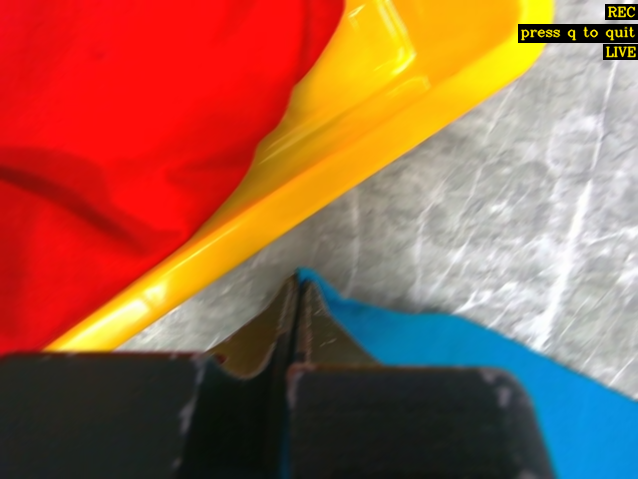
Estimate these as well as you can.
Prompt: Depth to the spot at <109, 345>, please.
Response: 10.8 cm

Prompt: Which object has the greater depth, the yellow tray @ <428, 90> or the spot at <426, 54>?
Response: the spot at <426, 54>

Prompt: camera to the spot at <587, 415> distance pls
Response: 24.1 cm

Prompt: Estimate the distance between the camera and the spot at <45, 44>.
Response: 12.3 cm

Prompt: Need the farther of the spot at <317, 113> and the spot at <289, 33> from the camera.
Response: the spot at <317, 113>

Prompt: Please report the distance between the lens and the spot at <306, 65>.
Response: 14.4 cm

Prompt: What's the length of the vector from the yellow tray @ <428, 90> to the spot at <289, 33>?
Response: 5.1 cm

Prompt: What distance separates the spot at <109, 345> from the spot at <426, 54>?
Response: 15.8 cm

